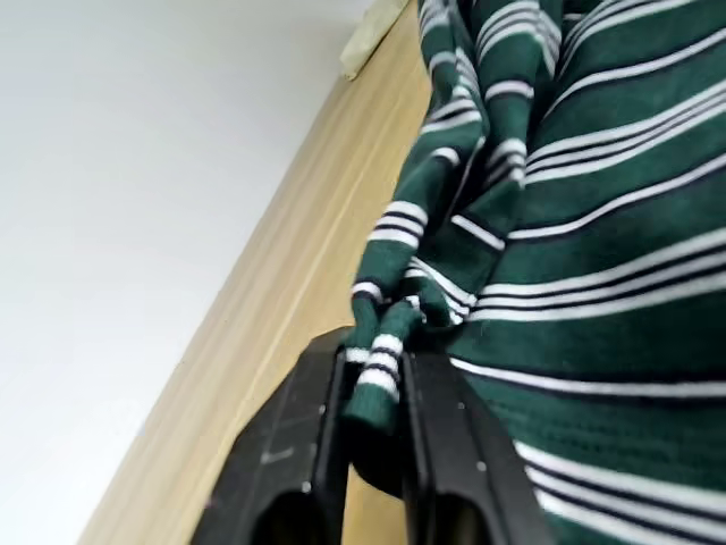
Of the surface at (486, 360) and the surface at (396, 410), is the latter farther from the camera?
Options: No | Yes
No
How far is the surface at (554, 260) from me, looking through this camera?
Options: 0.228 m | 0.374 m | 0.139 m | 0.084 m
0.084 m
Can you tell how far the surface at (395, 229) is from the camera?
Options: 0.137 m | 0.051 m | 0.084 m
0.084 m
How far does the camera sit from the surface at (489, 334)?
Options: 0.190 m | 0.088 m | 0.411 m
0.088 m
